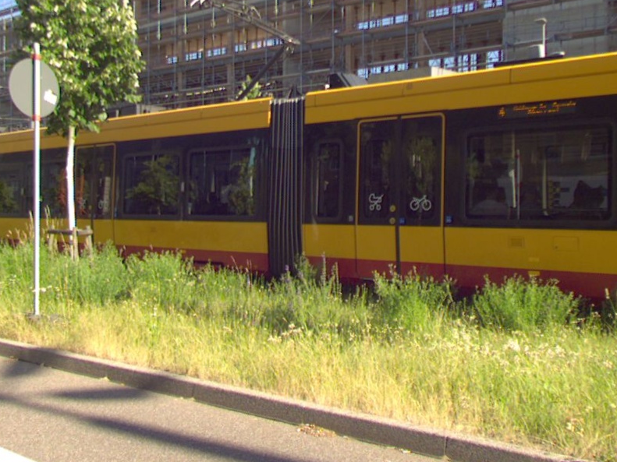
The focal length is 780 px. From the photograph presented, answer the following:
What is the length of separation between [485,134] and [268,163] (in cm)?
421

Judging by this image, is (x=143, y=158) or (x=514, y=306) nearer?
(x=514, y=306)

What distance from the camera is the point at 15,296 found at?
958 centimetres

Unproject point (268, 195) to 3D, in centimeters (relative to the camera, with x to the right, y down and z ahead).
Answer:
(-69, -60, 1340)

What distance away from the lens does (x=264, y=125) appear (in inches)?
528

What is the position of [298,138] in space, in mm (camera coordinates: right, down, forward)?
(-181, -1478, 12710)

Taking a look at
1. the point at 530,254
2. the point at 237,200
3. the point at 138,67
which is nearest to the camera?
the point at 530,254

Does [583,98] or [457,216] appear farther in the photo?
[457,216]

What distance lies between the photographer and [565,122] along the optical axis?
9.90 meters

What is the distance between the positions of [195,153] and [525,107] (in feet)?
21.0

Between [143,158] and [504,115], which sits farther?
[143,158]

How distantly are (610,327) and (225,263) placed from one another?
21.9 feet

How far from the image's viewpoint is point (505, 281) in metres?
10.4

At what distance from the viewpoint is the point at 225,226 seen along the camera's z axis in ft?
45.3

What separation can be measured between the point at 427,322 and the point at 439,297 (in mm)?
1639

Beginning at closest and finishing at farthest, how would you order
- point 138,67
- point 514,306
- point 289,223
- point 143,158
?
point 514,306 → point 138,67 → point 289,223 → point 143,158

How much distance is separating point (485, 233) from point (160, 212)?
6.89 m

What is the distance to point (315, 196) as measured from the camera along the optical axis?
1235cm

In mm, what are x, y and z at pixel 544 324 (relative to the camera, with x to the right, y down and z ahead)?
(2699, 1037, 9280)

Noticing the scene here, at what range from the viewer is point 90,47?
11.3 metres

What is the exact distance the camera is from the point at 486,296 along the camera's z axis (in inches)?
423

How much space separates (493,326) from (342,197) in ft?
13.8

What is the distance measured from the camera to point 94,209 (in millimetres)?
16278
